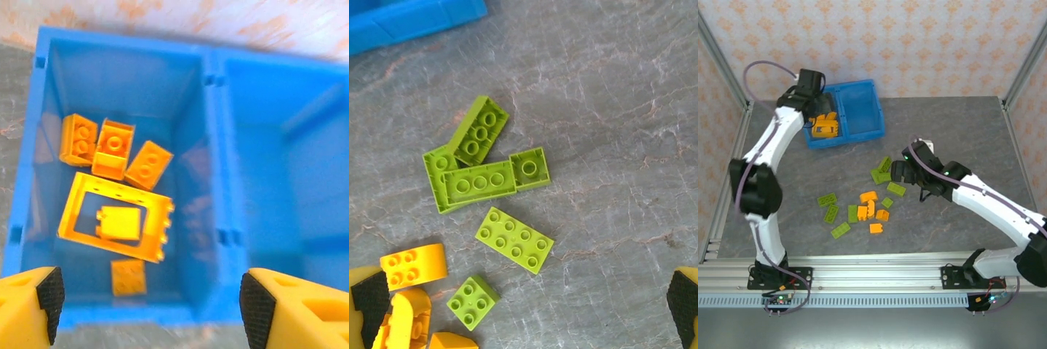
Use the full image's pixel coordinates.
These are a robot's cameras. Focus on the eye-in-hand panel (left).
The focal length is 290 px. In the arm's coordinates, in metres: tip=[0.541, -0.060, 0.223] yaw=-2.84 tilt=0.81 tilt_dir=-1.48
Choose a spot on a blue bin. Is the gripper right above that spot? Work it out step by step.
Blue bin: at (214, 181)
Spot straight below the gripper: (111, 276)
Gap right in the picture ≈ 0.069 m
Gap up in the picture ≈ 0.069 m
Picture right, in the arm's axes = (cos(yaw), sin(yaw)) = (cos(-2.84), sin(-2.84)) = (-0.955, -0.297)
Picture up, in the arm's axes = (-sin(yaw), cos(yaw)) = (0.297, -0.955)
Move = gap right · picture right + gap up · picture up = 0.069 · (-0.955, -0.297) + 0.069 · (0.297, -0.955) = (-0.045, -0.086) m
New position = tip + move = (0.541, -0.060) + (-0.045, -0.086) = (0.496, -0.146) m
Distance to move = √((-0.045)² + (-0.086)²) = 0.097 m
Lined up (within 0.02 m)? 0.097 ≥ 0.02, so no
